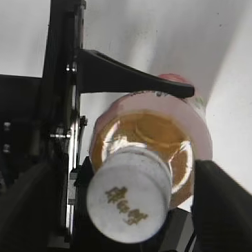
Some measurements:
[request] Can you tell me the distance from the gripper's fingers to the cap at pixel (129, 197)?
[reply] Approximately 0.011 meters
